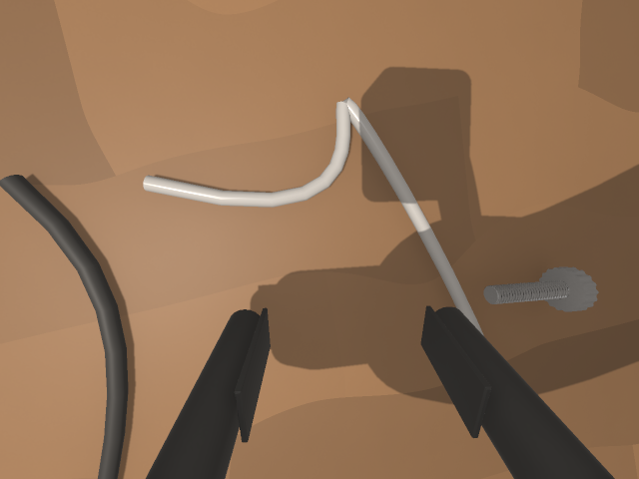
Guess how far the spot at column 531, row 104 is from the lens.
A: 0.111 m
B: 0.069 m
A
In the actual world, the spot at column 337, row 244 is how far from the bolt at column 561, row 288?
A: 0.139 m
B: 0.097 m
B
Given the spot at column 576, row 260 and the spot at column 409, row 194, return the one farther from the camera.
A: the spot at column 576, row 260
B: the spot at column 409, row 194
A
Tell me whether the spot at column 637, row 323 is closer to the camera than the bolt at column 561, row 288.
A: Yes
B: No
B
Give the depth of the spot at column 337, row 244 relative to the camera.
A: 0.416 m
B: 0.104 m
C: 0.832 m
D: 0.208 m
B
